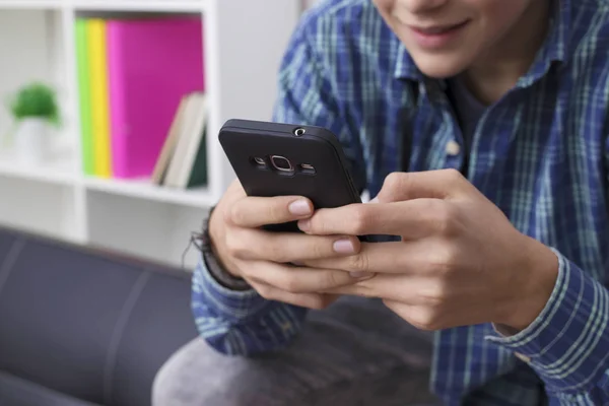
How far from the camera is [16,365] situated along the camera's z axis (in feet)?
5.14

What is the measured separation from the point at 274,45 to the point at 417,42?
0.65m

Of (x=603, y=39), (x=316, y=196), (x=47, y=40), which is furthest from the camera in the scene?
(x=47, y=40)

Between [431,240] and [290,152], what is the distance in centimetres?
15

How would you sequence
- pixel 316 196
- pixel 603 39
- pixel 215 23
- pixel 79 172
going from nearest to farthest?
pixel 316 196 < pixel 603 39 < pixel 215 23 < pixel 79 172

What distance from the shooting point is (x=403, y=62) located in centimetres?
111

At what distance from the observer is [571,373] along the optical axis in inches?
37.5

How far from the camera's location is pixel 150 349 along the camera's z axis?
138 cm

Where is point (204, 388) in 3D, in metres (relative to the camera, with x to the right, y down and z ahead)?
(-0.12, 0.23, 1.09)

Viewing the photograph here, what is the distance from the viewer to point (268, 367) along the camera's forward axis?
1.13 m

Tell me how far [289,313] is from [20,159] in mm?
1191

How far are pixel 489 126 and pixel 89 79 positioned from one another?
0.95 metres

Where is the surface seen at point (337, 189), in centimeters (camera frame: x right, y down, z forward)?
(3, -1, 79)

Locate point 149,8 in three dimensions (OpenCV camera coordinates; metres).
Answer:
(-0.29, -0.36, 1.62)

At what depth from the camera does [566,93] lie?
106 cm

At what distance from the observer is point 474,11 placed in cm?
95

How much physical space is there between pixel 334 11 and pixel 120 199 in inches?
36.9

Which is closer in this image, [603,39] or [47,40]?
[603,39]

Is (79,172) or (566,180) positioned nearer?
(566,180)

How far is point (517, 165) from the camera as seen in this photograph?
1113mm

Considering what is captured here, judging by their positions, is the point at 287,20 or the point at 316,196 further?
the point at 287,20

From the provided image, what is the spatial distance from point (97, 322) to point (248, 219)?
0.72m

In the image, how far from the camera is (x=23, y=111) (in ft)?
6.64
